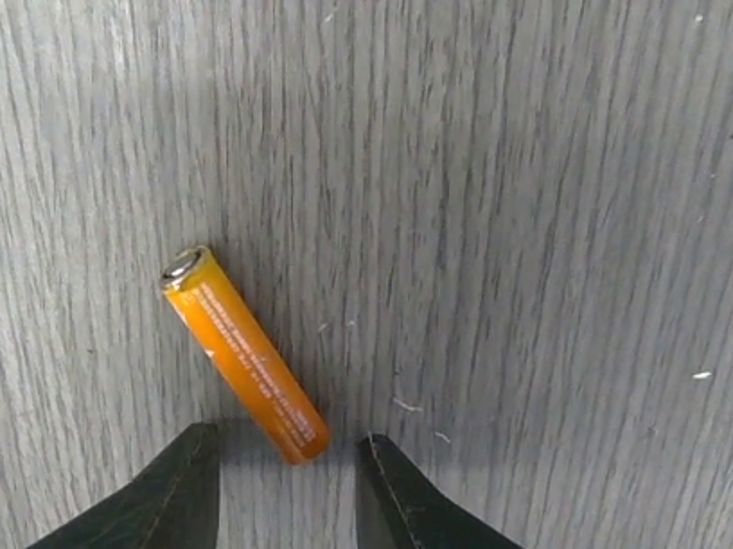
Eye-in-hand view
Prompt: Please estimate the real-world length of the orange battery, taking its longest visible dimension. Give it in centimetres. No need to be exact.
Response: It comes to about 5 cm.

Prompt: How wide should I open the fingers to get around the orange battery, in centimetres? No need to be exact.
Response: My estimate is 1 cm.

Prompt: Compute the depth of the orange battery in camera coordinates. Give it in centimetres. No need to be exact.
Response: I'd estimate 13 cm.

